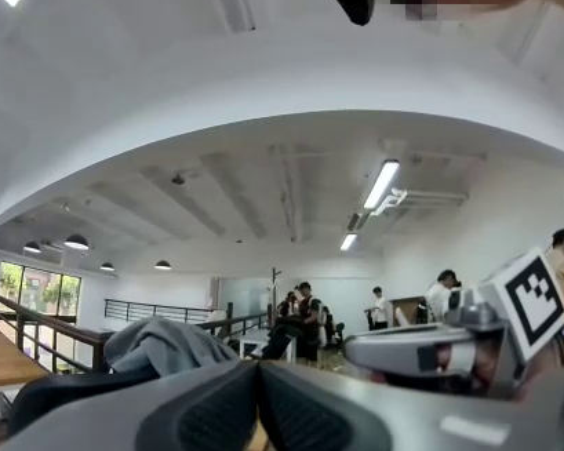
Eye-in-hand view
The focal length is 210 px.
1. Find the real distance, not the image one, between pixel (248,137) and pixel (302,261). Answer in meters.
4.96
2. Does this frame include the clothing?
yes
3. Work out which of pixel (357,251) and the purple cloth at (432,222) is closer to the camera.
no purple cloth in view
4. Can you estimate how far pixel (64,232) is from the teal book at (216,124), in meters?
no teal book in this image
